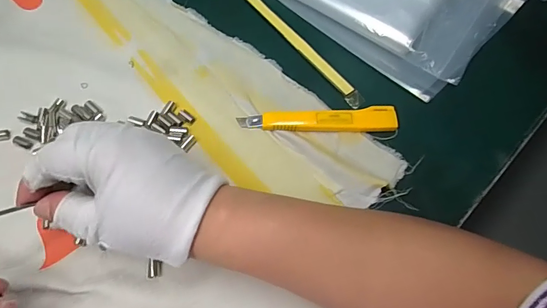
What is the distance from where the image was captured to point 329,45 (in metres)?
0.39

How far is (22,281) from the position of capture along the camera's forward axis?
0.28 m

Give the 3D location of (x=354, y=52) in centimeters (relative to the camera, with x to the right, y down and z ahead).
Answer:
(7.7, -9.8, 37.7)

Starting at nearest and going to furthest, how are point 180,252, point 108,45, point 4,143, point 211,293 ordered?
point 180,252
point 211,293
point 4,143
point 108,45

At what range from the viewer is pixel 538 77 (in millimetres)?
436

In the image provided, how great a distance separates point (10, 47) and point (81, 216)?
0.22 meters

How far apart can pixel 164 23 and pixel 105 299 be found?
25.0 cm

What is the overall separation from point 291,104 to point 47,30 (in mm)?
249

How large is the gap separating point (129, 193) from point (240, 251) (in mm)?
73

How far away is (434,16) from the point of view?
370 millimetres

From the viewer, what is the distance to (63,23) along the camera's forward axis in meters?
0.38

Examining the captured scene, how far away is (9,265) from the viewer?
29.0 centimetres

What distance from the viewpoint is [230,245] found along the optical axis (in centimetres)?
24.0

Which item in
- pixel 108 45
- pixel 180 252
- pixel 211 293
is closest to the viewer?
pixel 180 252

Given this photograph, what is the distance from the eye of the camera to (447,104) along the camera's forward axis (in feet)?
1.18

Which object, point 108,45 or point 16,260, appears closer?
point 16,260

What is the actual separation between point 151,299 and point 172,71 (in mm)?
191

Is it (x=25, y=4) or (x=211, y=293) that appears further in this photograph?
(x=25, y=4)

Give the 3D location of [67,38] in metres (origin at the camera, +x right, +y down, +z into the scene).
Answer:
(-0.199, -0.112, 0.370)

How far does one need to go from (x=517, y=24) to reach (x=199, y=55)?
1.191 feet

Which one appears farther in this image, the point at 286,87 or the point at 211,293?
the point at 286,87

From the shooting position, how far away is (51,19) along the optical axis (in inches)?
14.90

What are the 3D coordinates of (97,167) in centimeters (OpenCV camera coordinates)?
(-10.2, 0.7, 22.9)
